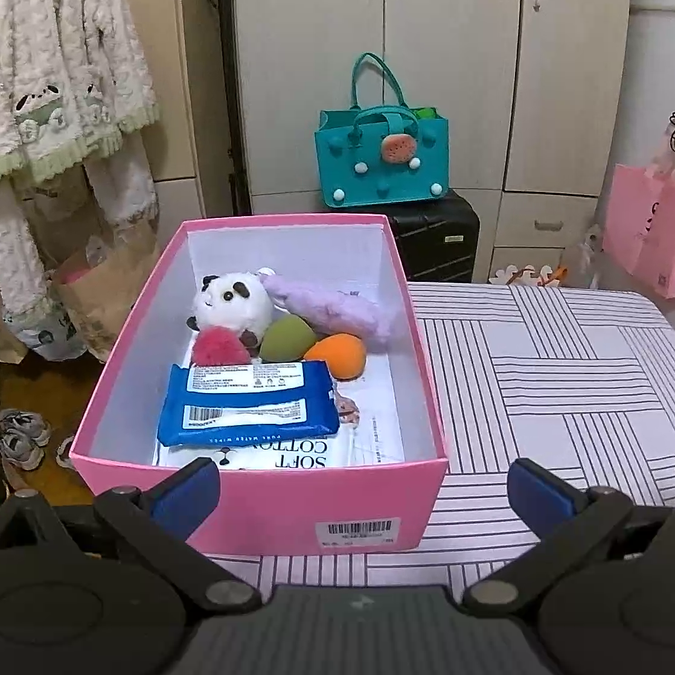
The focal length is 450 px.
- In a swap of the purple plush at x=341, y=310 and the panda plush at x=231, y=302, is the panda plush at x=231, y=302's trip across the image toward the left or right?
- right
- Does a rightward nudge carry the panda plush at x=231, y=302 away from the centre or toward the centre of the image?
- toward the centre
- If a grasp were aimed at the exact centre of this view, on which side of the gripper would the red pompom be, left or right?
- left
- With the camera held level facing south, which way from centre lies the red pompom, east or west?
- east
